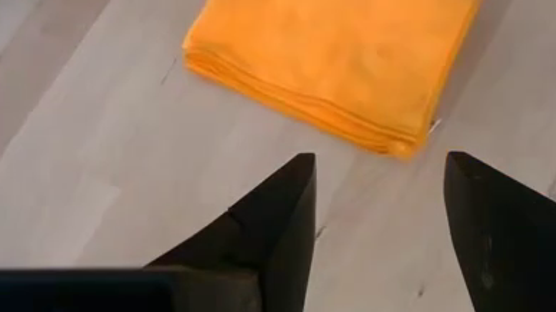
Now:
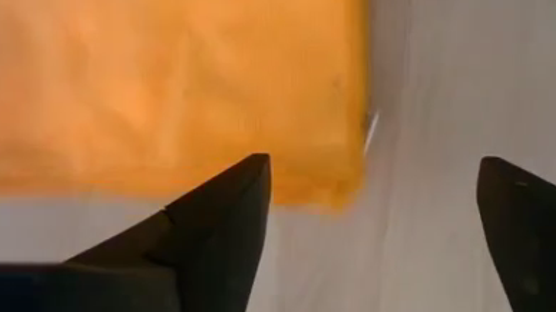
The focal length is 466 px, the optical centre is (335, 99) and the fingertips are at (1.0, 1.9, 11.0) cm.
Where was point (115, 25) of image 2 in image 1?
[321, 17]
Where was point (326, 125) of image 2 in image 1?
[411, 115]
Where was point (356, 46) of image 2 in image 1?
[440, 84]
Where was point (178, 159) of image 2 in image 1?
[327, 98]
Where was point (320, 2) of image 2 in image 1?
[432, 56]
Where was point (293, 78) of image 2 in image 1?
[404, 85]
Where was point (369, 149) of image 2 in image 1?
[430, 134]
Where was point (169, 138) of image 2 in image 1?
[326, 86]
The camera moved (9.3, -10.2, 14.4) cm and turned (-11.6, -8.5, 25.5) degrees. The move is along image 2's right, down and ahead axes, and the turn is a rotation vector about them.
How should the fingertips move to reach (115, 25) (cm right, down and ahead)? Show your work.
Match in image 1: (321, 17)
Lens distortion: small
Without the rotation = (321, 17) rotated by (11.6, 8.5, -25.5) degrees = (332, -83)
Disparity in x = 332 - 115 = 217 px
Pixels from centre = 332 - 335 = -3 px
Depth = (focal length * move right - pixels from centre * move ahead) / disparity = (466 * 9.3 - (-3) * 14.4) / 217 = (4333.8 - (-43.2)) / 217 = 4377 / 217 = 20.2 cm
Right of the camera = (x - centre x) * depth / focal length = (115 - 335) * 20.2 / 466 = -9.5 cm
Down from the camera = (y - centre y) * depth / focal length = (25 - 99) * 20.2 / 466 = -3.2 cm
From the fingertips = (right, down, depth) - fingertips = (-9.5, -3.2, 20.2) - (1.0, 1.9, 11.0) = (-10.5, -5.1, 9.2) cm
Between the fingers? no
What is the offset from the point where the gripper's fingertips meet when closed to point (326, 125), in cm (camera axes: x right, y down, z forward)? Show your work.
Match in image 1: (411, 115)
Lens distortion: small
Without the rotation = (411, 115) rotated by (11.6, 8.5, -25.5) degrees = (463, -31)
Disparity in y = -31 - 125 = -156 px
Pixels from centre = -31 - 99 = -130 px
Depth = (focal length * move down - pixels from centre * move ahead) / disparity = (466 * (-10.2) - (-130) * 14.4) / (-156) = (-4753.2 - (-1872)) / (-156) = -2881.2 / (-156) = 18.5 cm
Right of the camera = (x - centre x) * depth / focal length = (326 - 335) * 18.5 / 466 = -0.4 cm
Down from the camera = (y - centre y) * depth / focal length = (125 - 99) * 18.5 / 466 = 1.0 cm
From the fingertips = (right, down, depth) - fingertips = (-0.4, 1.0, 18.5) - (1.0, 1.9, 11.0) = (-1.4, -0.9, 7.5) cm
Between the fingers? no
